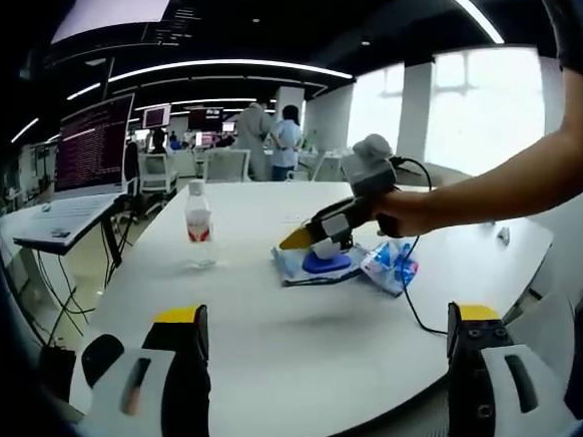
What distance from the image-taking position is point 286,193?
98.8 cm

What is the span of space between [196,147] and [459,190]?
368.1 centimetres

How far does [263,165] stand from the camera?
294.2 cm

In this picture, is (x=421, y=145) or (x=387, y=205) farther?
(x=421, y=145)

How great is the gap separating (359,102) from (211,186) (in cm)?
428.6

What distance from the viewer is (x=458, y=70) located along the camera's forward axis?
1.677 meters

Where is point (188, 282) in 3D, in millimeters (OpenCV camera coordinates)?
(-202, 120, 364)

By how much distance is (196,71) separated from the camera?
3919mm

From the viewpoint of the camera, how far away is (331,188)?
44.43 inches

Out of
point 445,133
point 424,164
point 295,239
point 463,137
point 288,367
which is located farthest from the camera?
point 424,164

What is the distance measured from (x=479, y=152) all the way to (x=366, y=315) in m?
2.710

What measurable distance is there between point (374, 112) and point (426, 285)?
13.789ft

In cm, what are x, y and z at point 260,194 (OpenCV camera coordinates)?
(-13.8, -10.5, 94.9)

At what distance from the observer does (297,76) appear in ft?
15.655

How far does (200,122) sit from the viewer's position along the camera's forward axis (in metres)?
3.005

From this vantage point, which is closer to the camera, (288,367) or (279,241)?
(288,367)

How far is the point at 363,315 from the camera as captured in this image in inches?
12.05

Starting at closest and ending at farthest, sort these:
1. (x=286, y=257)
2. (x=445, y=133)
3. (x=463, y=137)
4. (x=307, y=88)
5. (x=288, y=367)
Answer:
(x=288, y=367), (x=286, y=257), (x=463, y=137), (x=445, y=133), (x=307, y=88)

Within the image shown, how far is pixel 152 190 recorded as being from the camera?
231.3 cm

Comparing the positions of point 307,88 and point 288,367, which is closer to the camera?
point 288,367

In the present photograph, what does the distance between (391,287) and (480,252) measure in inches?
17.47

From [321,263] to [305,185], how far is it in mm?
785

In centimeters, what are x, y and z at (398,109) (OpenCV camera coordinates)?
(180.5, -192.6, 302.3)
